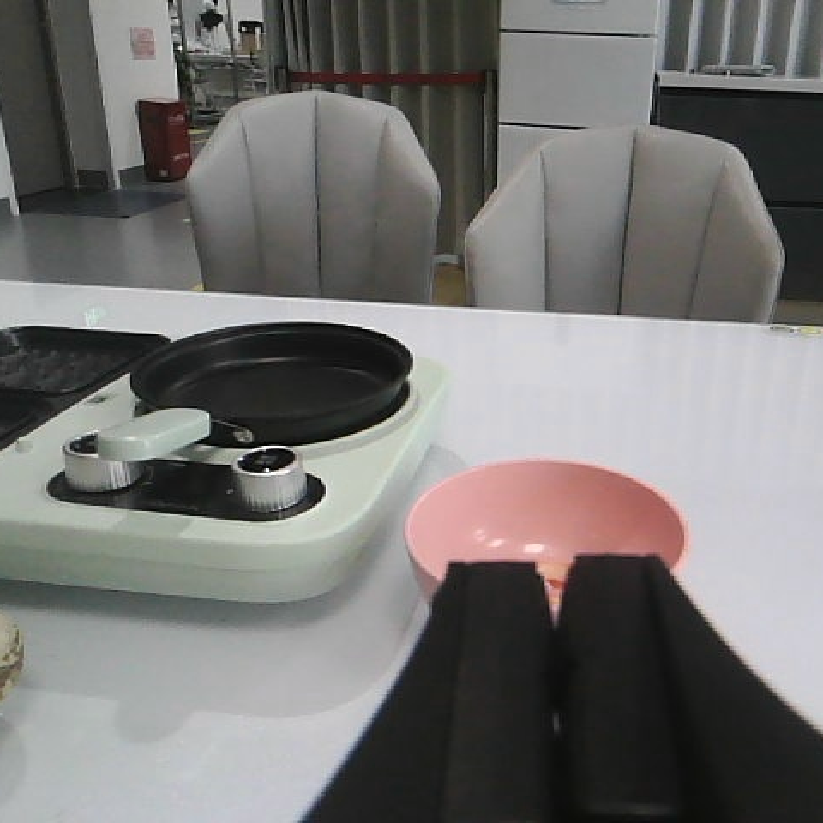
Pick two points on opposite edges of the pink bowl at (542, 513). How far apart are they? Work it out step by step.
True size ≈ 12.9 cm
Edges: (405, 532), (684, 532)
Apparent size = 684 - 405 = 279 px
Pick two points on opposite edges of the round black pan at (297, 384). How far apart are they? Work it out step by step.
True size ≈ 15.5 cm
Edges: (131, 384), (403, 384)
Apparent size = 403 - 131 = 272 px
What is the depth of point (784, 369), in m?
0.778
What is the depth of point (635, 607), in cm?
9.7
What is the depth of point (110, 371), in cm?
55.9
